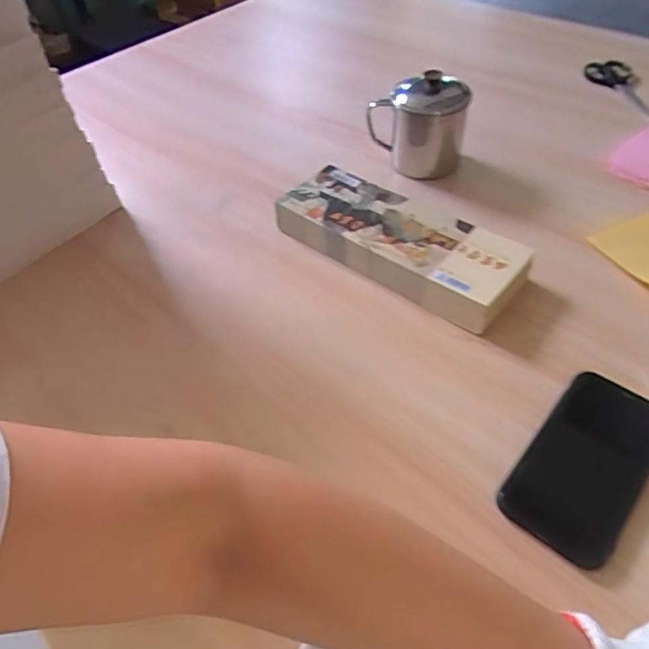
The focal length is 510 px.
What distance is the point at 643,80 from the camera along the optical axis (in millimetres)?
771

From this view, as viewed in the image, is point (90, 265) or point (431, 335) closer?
point (431, 335)

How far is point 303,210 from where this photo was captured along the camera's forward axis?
561 millimetres

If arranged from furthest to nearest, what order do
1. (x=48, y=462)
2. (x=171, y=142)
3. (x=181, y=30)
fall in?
(x=181, y=30) → (x=171, y=142) → (x=48, y=462)

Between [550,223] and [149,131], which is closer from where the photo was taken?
[550,223]

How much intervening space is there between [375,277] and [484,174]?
0.21 m

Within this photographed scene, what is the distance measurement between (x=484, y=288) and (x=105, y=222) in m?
0.45

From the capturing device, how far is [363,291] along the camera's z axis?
0.52m

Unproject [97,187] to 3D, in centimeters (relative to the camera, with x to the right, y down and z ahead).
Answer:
(-27.8, -16.8, 62.2)

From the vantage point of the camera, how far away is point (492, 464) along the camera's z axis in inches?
15.35

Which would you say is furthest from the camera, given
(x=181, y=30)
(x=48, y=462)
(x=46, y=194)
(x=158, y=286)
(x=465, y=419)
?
(x=181, y=30)

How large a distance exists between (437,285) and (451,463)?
166 mm

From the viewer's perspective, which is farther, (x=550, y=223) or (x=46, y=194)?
(x=46, y=194)

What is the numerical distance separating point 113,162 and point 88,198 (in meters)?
0.10

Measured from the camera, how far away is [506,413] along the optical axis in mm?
417

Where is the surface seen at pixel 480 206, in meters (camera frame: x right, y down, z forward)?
(0.179, -0.136, 0.584)

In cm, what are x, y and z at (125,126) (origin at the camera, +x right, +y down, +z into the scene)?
(-29.9, -29.8, 76.1)

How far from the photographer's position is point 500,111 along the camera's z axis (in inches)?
29.74

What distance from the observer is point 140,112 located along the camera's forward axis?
0.80m

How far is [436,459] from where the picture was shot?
39.8cm

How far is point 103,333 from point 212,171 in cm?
28.9

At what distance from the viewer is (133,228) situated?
0.61 meters

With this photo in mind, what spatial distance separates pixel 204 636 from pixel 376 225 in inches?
15.36
